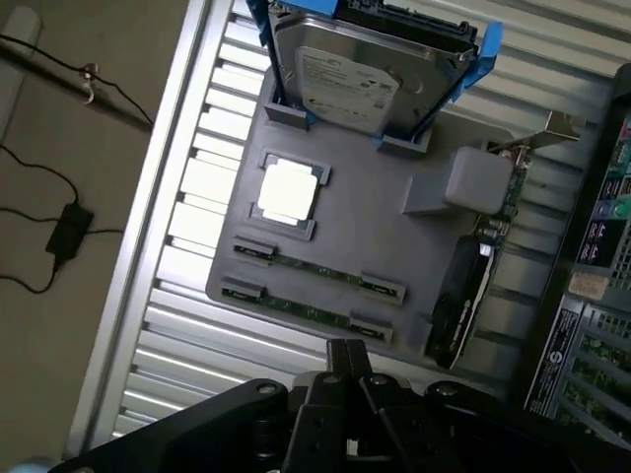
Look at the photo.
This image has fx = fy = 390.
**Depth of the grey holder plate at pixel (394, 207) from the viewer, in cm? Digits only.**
32.7

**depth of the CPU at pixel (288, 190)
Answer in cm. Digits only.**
31.4

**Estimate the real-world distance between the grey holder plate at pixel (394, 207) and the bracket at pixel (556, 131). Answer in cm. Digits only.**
13.9

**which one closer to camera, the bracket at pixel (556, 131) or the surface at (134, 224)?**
bracket at pixel (556, 131)

